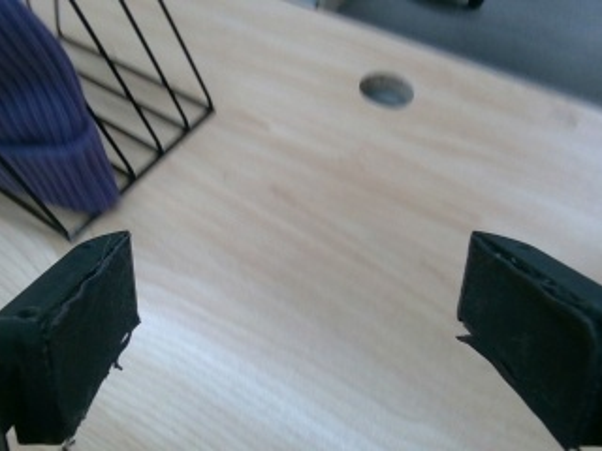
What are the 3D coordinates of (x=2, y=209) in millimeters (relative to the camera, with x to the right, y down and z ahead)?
(-207, -11, 264)

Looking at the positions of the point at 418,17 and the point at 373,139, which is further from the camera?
the point at 418,17

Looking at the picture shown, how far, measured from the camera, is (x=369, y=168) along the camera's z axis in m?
0.320

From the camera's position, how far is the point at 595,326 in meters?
0.066

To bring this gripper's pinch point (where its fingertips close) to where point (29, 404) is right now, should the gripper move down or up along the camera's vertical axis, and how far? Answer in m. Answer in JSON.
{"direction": "down", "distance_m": 0.020}

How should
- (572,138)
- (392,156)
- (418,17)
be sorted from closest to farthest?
1. (392,156)
2. (572,138)
3. (418,17)

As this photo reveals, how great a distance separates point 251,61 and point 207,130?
10.0cm

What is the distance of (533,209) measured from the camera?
12.33 inches

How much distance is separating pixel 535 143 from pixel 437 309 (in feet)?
0.610

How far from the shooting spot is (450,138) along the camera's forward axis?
347 millimetres

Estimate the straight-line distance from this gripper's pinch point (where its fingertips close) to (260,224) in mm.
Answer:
170

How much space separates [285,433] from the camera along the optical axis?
211mm

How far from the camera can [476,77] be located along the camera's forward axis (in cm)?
39.7

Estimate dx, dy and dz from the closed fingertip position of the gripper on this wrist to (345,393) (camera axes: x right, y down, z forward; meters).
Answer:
(0.026, 0.084, 0.113)

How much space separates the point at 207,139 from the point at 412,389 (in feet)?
0.744

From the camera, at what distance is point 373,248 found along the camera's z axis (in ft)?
0.918

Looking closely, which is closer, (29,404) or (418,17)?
(29,404)

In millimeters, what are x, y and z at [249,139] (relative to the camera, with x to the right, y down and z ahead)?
(-42, -68, 324)

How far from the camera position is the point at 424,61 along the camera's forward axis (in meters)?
0.406

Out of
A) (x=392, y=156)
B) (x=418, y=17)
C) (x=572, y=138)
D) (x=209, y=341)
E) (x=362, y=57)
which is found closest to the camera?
(x=209, y=341)

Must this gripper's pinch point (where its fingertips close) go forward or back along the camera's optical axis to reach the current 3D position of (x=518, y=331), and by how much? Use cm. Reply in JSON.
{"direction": "back", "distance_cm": 3.3}

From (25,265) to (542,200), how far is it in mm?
364

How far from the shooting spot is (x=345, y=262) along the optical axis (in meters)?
0.272

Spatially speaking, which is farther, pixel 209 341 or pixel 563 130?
pixel 563 130

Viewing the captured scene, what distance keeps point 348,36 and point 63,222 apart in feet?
1.058

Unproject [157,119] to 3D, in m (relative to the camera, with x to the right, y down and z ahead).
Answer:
(-0.119, -0.088, 0.326)

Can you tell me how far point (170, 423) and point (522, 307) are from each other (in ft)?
0.619
